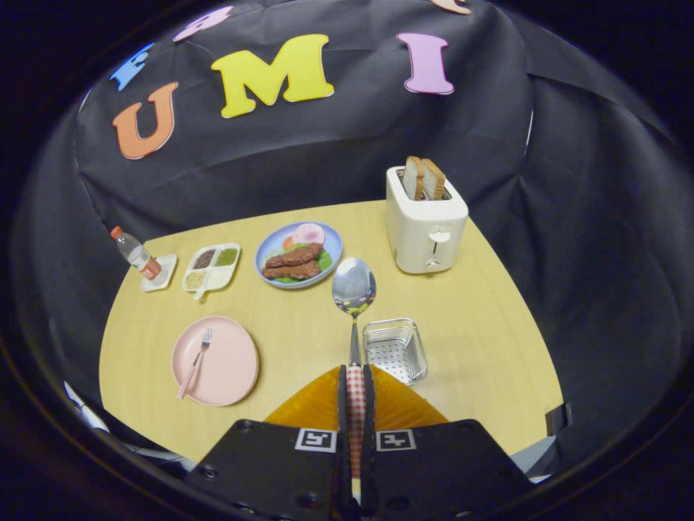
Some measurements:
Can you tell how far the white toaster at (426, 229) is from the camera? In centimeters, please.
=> 36.1cm
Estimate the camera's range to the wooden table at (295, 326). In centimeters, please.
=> 41.0cm
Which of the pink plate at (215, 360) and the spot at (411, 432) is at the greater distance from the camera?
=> the pink plate at (215, 360)
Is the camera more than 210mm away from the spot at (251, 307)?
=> yes
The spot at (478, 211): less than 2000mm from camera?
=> yes
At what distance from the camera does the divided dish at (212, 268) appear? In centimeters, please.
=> 51.6cm
